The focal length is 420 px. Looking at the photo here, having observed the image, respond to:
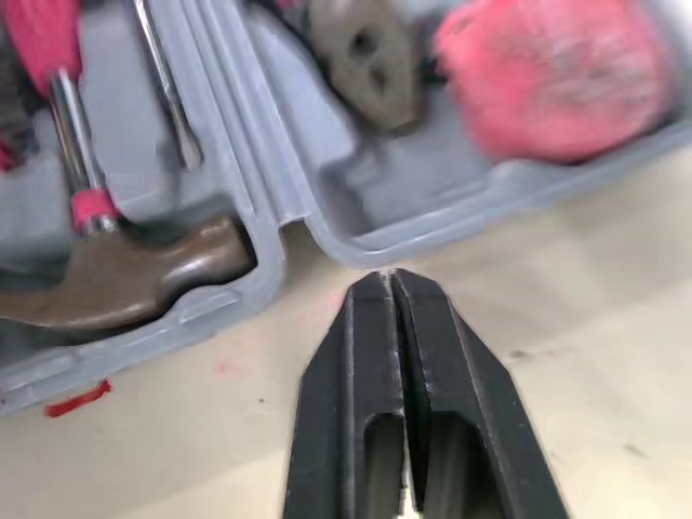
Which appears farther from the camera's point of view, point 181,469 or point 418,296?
point 181,469

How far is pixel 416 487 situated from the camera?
2.52 inches

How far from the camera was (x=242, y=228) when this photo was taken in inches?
4.51

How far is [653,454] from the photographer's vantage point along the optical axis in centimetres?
11.2

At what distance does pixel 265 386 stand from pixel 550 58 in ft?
0.396

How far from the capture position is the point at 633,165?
0.364 ft

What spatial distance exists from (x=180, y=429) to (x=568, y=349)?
0.370ft

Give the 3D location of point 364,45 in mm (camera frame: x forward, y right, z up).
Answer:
(121, 6, 61)

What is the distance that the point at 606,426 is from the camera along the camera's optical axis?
11.4 centimetres

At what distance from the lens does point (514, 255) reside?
0.124 metres

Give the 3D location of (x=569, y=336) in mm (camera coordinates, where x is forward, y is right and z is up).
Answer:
(119, 64, -22)

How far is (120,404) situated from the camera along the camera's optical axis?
0.403 ft

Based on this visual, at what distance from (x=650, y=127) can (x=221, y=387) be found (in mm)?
138

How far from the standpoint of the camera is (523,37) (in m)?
0.116

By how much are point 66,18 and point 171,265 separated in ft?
0.289

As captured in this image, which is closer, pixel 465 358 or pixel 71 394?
pixel 465 358

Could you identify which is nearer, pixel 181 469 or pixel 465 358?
pixel 465 358

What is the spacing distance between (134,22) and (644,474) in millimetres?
196

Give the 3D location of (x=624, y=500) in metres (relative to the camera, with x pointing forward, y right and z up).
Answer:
(0.110, 0.073, -0.063)

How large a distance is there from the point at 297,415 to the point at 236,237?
0.064m

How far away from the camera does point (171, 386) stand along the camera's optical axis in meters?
0.123
